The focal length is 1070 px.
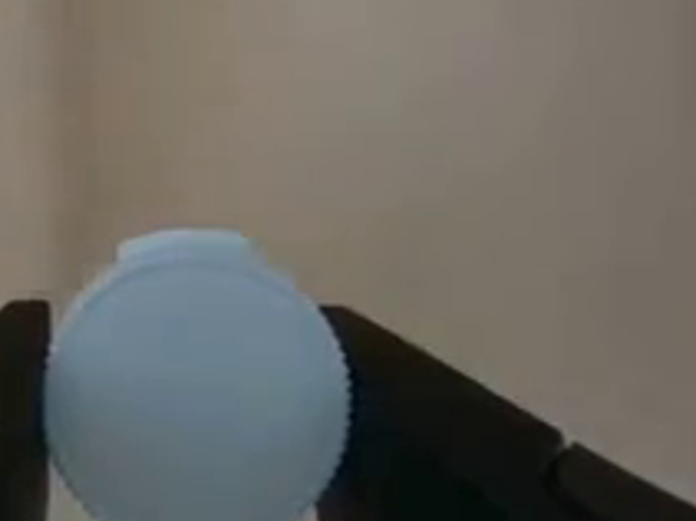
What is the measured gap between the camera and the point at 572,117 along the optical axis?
0.713 feet

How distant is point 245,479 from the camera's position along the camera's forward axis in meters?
0.096

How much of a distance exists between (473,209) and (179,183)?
0.058 meters

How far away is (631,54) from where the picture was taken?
216 mm

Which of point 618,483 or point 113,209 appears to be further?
point 113,209

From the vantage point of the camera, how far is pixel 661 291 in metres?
0.218

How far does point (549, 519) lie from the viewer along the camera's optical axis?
7.0 centimetres

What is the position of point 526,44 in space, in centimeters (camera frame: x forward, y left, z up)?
(21.7, -3.3, 4.2)

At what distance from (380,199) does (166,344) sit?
0.427ft

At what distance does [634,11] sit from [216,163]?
8.4 centimetres

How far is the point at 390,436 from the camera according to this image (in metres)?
0.086

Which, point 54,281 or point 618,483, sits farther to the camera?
point 54,281

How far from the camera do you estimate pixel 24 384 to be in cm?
8.5

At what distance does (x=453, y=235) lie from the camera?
220mm

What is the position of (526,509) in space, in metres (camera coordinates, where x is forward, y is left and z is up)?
(0.071, -0.010, -0.015)

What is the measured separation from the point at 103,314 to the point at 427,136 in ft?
0.443

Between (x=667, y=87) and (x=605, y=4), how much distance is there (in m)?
0.019

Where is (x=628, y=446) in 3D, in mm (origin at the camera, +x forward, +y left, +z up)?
(220, -50, -34)

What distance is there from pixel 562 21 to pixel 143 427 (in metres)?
0.149

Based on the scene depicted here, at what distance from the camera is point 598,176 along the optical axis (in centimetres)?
21.8
